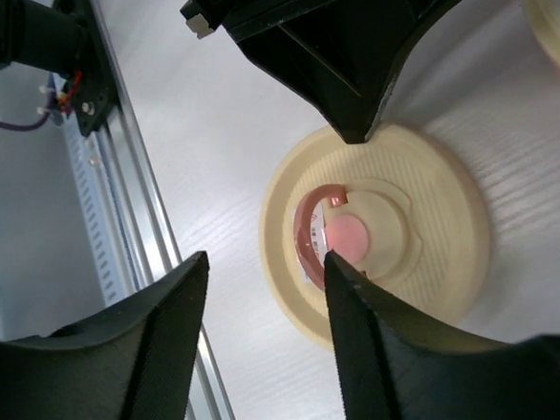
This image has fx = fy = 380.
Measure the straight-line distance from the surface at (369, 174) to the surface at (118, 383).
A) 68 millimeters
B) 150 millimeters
B
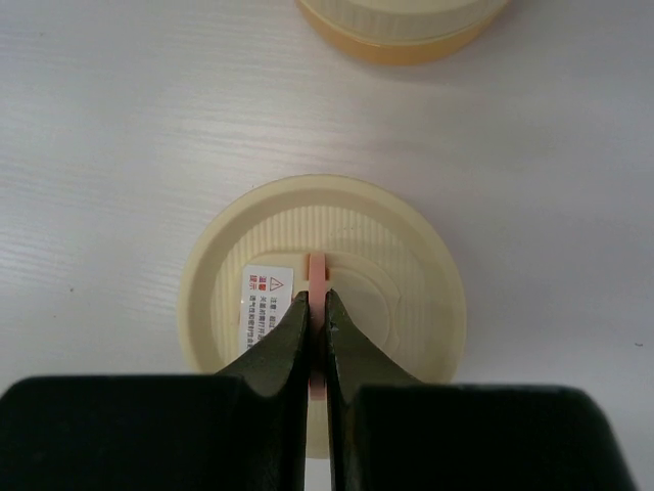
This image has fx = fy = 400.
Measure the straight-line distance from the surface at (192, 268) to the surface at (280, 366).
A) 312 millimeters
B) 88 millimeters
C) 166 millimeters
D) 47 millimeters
B
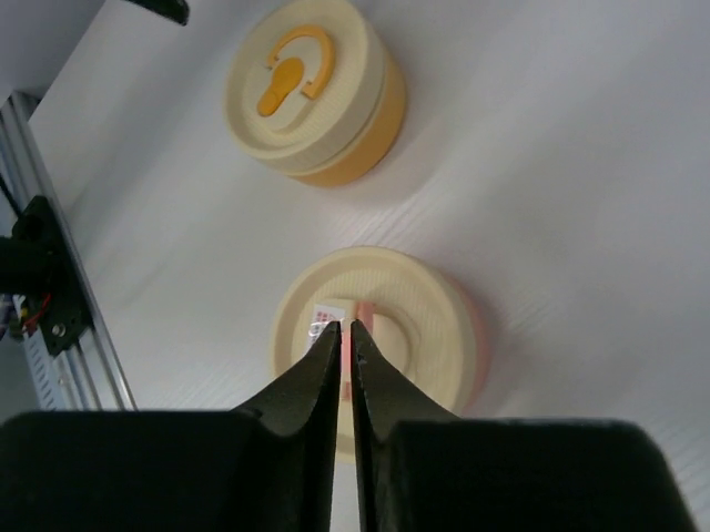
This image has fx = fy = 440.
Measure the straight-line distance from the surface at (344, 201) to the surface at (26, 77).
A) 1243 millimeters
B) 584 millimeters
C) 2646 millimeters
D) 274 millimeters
B
